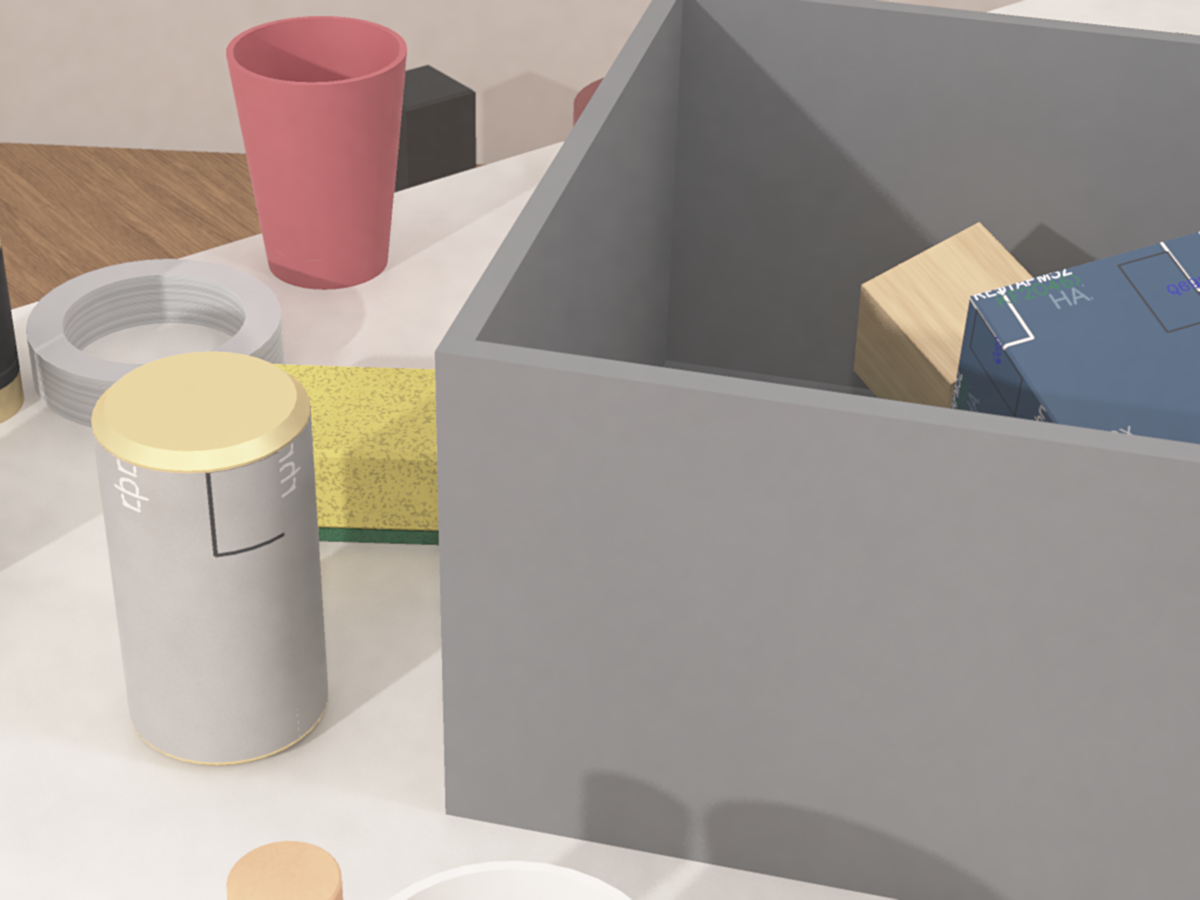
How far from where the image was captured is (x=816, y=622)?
58.6cm

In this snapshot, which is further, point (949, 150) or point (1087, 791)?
point (949, 150)

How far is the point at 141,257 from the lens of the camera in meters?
2.949

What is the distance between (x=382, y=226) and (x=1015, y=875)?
1.497ft

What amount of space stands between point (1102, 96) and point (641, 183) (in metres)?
0.178

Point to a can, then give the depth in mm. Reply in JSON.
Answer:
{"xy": [214, 554], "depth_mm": 627}

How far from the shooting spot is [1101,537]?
54.9cm

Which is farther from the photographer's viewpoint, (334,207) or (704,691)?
(334,207)

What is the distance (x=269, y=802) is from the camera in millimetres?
663

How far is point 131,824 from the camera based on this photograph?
25.72 inches

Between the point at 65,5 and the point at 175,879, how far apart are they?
2704 millimetres

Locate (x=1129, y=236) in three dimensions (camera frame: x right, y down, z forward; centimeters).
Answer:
(20.7, -8.4, 81.5)

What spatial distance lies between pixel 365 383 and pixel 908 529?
29.9 centimetres

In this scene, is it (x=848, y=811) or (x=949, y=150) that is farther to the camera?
(x=949, y=150)

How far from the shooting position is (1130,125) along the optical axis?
79.1 centimetres

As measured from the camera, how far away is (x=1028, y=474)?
1.784ft

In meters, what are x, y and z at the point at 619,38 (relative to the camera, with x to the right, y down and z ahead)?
(0.029, -0.614, 3.106)

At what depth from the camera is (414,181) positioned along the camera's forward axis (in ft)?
8.700
